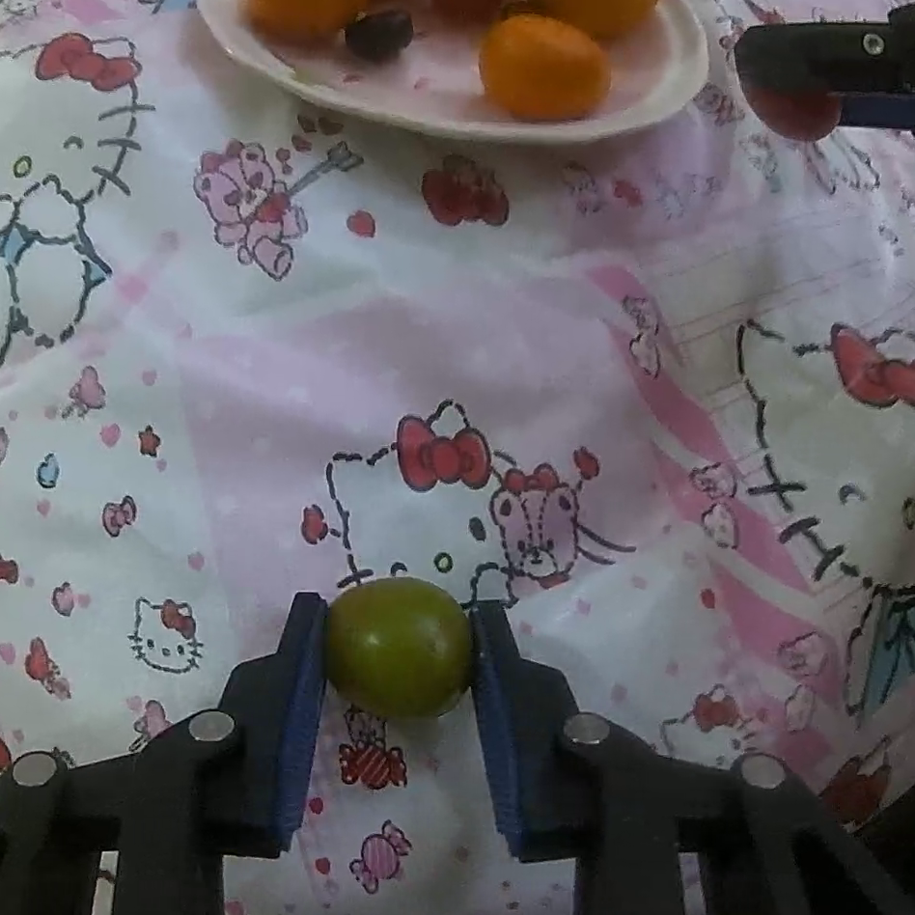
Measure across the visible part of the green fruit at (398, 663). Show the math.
Actual size ≈ 2.9 cm
Endpoints: (398, 577), (398, 718)
Size in the image = 718 - 577 = 141 px
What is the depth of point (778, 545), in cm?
14.1
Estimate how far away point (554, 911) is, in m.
0.112
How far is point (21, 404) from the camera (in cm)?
13.1
